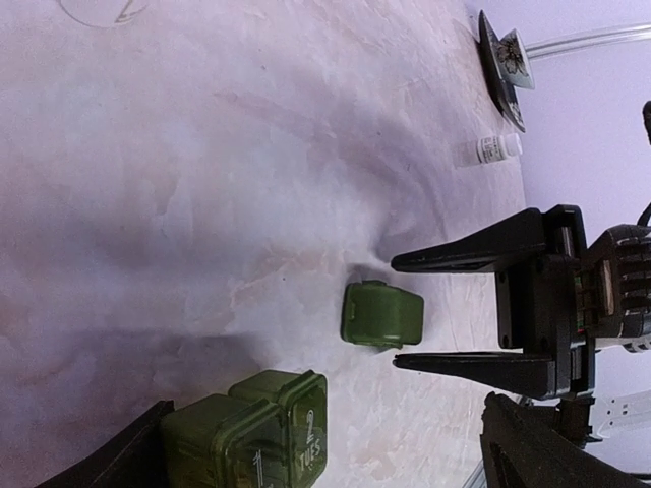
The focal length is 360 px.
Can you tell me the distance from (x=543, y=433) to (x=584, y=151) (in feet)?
2.626

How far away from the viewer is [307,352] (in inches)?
5.75

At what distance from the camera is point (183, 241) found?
10.8 cm

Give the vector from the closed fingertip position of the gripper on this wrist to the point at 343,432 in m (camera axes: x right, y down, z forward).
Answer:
(0.007, 0.040, 0.064)

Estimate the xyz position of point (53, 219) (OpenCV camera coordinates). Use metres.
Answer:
(-0.072, -0.007, 0.076)

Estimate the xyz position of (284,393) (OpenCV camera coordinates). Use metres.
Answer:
(-0.013, 0.044, 0.100)

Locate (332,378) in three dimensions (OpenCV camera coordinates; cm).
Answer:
(0.2, 6.1, 15.6)

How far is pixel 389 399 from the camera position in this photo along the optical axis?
192 mm

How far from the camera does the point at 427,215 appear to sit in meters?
0.249

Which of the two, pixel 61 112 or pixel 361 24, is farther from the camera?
pixel 361 24

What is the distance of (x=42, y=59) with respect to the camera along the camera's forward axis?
0.071 meters

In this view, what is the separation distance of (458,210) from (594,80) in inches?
26.46

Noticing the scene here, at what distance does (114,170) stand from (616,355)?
2.808 feet

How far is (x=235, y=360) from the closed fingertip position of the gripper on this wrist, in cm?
4.2

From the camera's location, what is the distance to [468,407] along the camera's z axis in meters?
0.301

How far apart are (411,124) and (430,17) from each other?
0.192 metres

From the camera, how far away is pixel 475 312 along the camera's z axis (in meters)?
0.324

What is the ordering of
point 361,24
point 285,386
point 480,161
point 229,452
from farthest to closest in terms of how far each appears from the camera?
point 480,161, point 361,24, point 285,386, point 229,452

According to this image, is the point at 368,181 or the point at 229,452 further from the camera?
the point at 368,181

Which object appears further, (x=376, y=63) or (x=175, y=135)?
(x=376, y=63)

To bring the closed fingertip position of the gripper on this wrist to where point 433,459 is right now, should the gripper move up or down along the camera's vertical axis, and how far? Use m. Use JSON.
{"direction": "down", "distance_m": 0.117}

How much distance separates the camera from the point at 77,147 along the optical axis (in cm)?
8.2

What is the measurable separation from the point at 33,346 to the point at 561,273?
0.206 metres

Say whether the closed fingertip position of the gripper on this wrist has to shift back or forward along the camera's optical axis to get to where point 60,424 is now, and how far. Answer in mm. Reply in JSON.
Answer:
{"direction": "back", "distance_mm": 25}

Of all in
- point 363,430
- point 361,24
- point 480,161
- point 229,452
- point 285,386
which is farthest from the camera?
point 480,161

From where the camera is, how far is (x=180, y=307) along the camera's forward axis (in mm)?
104

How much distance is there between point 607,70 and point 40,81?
3.122ft
